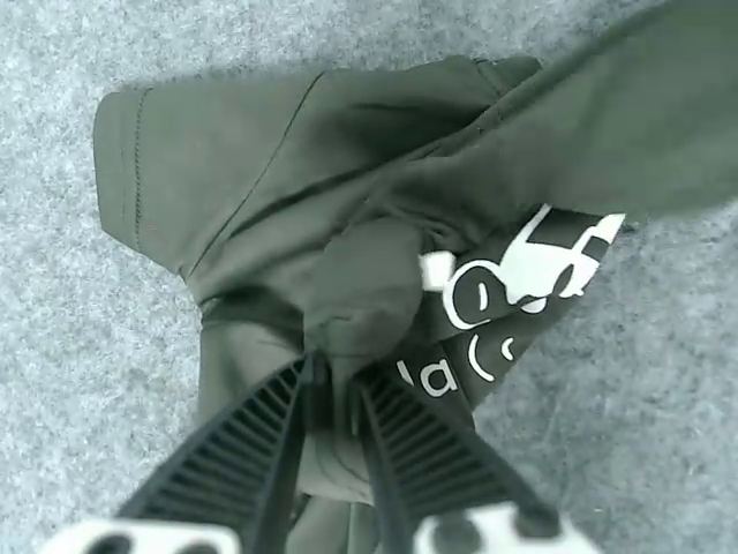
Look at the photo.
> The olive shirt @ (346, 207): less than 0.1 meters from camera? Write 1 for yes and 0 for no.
0
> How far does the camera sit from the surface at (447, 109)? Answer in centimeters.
Estimated at 19.5 centimeters.
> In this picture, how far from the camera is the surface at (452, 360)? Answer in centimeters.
About 19.2 centimeters.
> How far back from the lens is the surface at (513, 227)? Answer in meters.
It's about 0.183 meters away.
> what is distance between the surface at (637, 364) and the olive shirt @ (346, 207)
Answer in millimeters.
It's about 141 millimeters.
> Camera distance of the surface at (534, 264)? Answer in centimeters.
17.8 centimeters or so.
